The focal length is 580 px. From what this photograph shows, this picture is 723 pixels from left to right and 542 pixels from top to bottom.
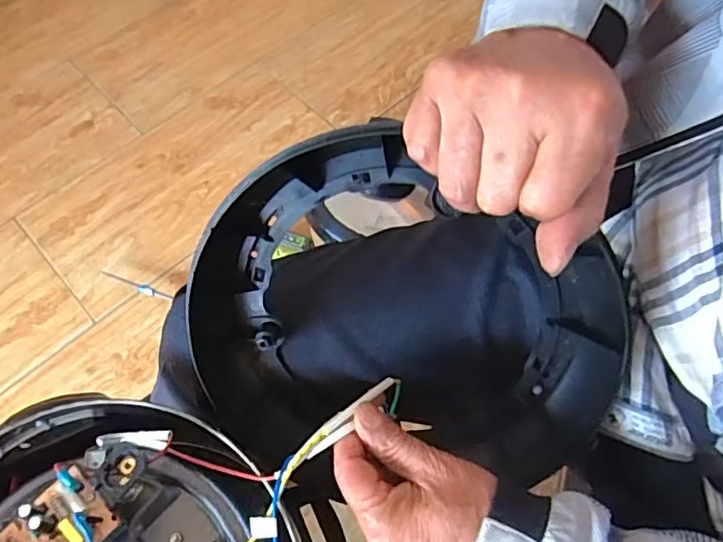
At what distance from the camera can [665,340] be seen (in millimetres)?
366

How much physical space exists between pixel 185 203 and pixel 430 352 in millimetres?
811

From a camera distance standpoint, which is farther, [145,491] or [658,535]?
[145,491]

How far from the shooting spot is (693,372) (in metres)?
0.353

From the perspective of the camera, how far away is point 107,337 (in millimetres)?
983

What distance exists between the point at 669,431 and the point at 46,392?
3.003ft

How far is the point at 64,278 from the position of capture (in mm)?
1034

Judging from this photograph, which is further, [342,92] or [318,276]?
[342,92]

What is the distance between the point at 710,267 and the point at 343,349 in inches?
9.41

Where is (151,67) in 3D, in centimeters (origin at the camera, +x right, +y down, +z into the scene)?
(-47.4, -46.1, 128.6)

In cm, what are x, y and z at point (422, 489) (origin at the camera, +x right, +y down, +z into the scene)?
(3.6, 12.9, 34.5)

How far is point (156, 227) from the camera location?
1099 millimetres

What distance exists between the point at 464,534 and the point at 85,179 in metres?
1.081

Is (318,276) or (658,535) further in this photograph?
(318,276)

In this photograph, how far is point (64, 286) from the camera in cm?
102.5

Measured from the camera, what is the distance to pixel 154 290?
99.8 cm

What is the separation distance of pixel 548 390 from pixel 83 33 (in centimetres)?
136.7

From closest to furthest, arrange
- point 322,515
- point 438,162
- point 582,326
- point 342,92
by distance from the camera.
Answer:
point 438,162 < point 582,326 < point 322,515 < point 342,92

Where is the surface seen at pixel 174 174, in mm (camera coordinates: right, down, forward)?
(-380, -197, 1159)

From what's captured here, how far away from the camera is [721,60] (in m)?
0.308

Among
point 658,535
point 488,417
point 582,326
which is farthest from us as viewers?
point 488,417

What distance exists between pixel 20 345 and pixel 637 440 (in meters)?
0.969

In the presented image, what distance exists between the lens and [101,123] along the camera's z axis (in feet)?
3.947
